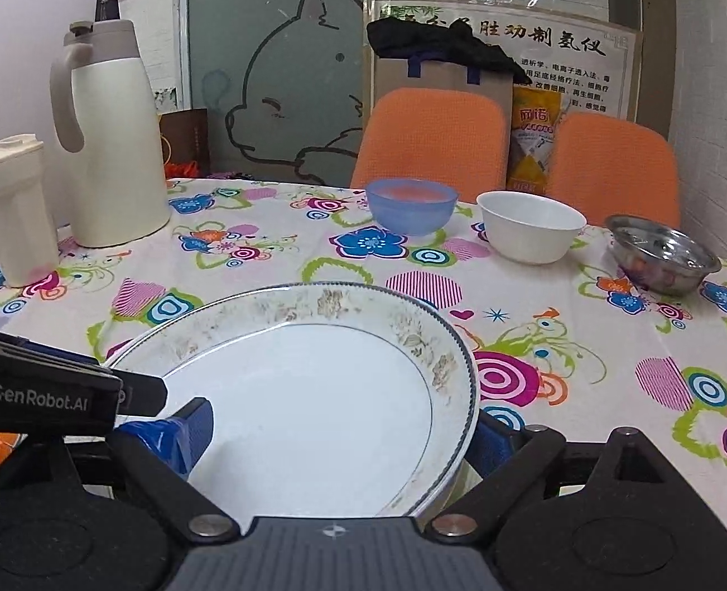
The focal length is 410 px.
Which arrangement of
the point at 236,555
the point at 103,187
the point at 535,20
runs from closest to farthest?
the point at 236,555 → the point at 103,187 → the point at 535,20

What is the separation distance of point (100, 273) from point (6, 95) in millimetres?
406

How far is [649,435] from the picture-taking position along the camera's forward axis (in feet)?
0.632

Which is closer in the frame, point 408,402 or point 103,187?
point 408,402

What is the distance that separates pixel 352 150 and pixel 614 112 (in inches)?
38.90

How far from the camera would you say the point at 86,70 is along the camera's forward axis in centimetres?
30.8

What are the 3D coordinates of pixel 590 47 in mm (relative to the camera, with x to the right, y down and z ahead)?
(761, -811, 1041)

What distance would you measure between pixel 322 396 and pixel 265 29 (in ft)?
5.484

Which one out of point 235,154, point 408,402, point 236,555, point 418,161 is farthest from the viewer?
point 235,154

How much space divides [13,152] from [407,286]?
382 mm

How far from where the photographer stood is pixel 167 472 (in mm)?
66

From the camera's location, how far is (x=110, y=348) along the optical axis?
0.815 feet

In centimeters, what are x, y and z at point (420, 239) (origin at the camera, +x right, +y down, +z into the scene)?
(5.9, -5.8, 42.6)

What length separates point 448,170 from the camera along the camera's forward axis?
0.915 metres

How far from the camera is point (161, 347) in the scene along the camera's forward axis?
0.179 meters

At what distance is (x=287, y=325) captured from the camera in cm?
19.7

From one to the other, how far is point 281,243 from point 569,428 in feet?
1.027

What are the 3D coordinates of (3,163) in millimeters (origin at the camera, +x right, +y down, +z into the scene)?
(-320, -122, 255)

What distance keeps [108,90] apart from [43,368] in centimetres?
38.4

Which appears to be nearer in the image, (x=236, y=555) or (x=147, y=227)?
(x=236, y=555)

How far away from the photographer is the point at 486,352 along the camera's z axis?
0.265m

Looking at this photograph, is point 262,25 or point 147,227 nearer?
point 147,227

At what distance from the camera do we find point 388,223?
424 mm
